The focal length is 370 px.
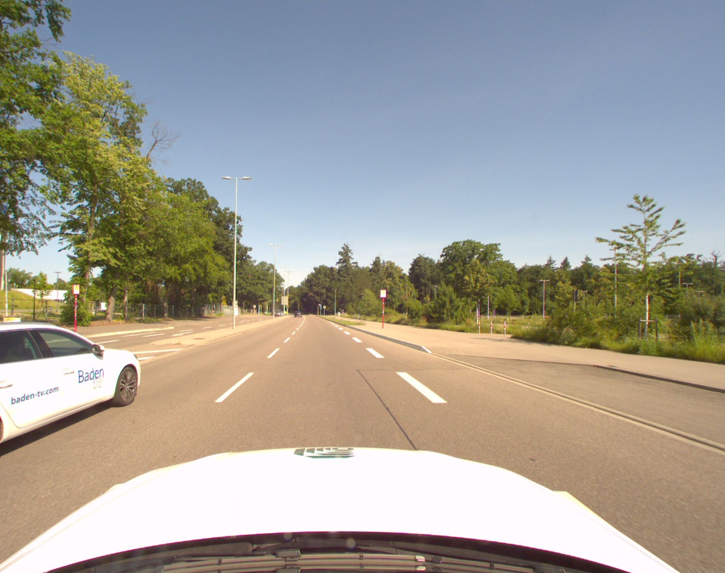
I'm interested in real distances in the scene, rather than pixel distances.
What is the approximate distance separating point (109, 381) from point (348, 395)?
3874 mm

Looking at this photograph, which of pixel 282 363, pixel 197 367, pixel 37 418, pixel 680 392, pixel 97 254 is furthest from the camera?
pixel 97 254

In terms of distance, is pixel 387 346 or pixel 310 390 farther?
pixel 387 346

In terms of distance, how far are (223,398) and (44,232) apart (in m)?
25.8

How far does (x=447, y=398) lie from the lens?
6541 millimetres

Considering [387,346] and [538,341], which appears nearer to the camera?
[387,346]

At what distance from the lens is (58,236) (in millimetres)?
25819

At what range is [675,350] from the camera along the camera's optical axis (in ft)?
45.2

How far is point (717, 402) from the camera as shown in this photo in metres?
6.71

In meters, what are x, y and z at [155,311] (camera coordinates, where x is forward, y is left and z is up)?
(54.52, 33.21, -3.98)

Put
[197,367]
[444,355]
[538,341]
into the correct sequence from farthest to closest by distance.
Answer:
[538,341] > [444,355] > [197,367]

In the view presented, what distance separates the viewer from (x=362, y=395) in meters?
6.47

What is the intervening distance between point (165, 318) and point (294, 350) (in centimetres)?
4006

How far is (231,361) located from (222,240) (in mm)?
48205

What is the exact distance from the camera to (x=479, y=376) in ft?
29.1

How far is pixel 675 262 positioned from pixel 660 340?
373 cm

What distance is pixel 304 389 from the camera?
6933 millimetres

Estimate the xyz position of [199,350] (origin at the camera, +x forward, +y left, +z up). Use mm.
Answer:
(13766, 6547, -2530)

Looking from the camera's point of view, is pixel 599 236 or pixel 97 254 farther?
pixel 97 254

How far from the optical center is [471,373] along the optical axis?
9.37m

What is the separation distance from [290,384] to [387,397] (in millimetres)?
2165

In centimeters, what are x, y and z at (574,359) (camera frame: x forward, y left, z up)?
(1181, -628, -222)

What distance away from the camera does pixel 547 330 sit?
1977 cm
